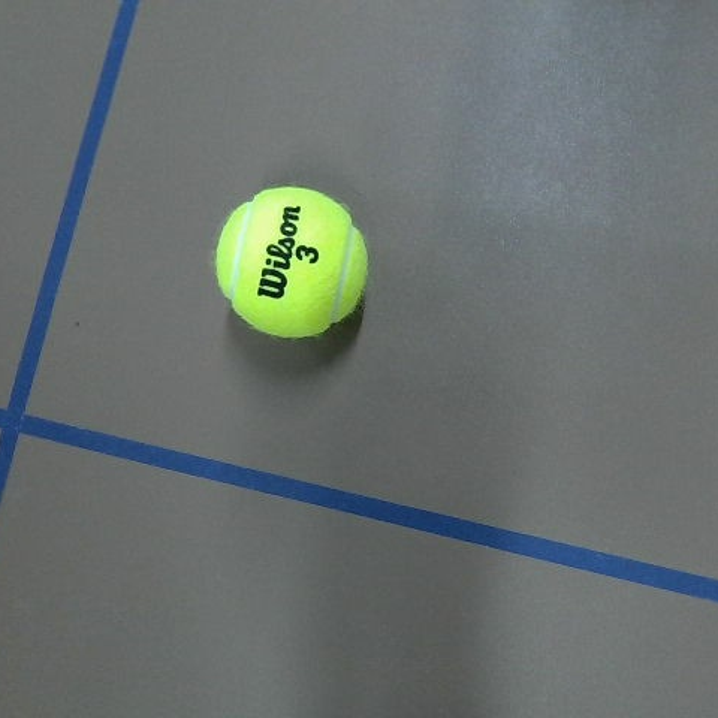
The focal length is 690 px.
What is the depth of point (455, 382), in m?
0.345
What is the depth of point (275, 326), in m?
0.308
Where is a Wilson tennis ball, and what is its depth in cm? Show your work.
Pixel: (289, 255)
Endpoints: (216, 262), (367, 262)
Size in the image = 367 - 216 = 151 px
Real size ≈ 6.7 cm
Distance = focal length × real size / size in the image = 690 × 6.7 / 151 = 30.6 cm
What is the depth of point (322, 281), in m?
0.298
